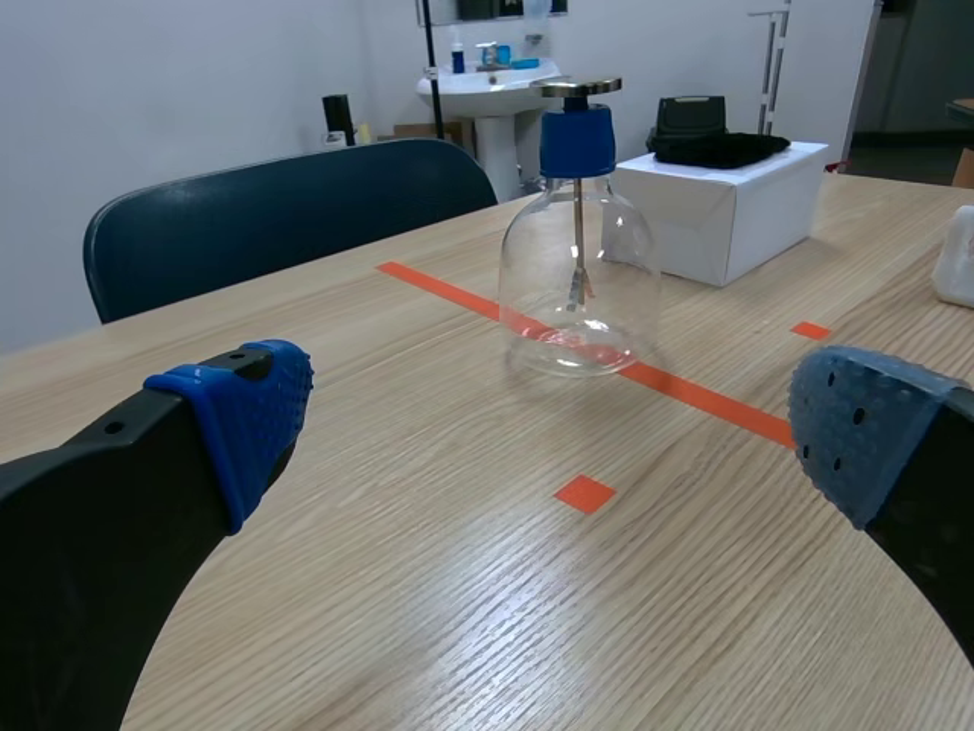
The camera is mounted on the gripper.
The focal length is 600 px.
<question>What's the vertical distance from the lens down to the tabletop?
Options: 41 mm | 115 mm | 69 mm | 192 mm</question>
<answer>192 mm</answer>
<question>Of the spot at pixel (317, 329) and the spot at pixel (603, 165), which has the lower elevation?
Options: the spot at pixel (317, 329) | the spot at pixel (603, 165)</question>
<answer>the spot at pixel (317, 329)</answer>
